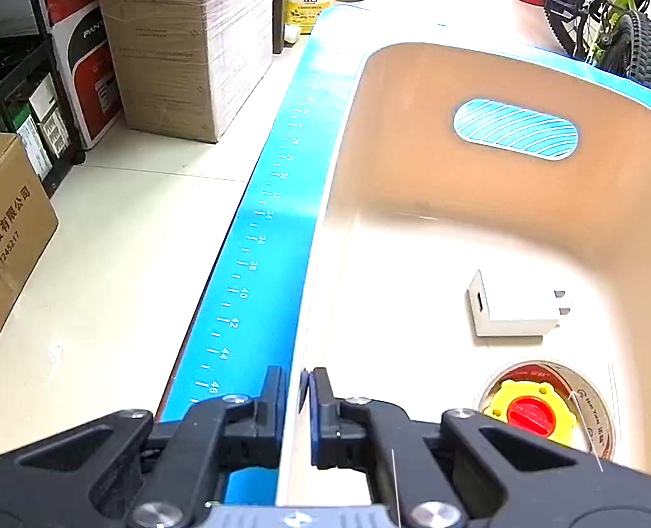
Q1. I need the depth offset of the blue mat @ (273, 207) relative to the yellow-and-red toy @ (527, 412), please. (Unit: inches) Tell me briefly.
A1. by 4.0 inches

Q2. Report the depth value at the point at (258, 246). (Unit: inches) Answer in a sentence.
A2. The camera is 11.1 inches from the point at (258, 246).

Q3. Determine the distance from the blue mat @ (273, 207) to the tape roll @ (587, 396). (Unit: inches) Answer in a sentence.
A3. I'd say 8.7 inches.

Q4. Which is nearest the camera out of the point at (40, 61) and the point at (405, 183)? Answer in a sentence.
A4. The point at (405, 183) is closest.

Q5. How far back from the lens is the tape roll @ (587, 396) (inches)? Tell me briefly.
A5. Looks like 8.6 inches.

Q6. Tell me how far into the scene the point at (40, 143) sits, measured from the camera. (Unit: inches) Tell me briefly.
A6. About 31.8 inches from the camera.

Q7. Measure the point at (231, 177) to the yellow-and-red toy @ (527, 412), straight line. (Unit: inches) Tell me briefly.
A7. Around 33.5 inches.

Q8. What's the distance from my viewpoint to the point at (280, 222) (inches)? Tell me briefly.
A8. 11.6 inches or so.

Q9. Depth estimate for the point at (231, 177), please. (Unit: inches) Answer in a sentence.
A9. It's roughly 37.8 inches from the lens.

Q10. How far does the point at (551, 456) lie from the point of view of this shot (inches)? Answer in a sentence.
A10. I'd say 2.8 inches.

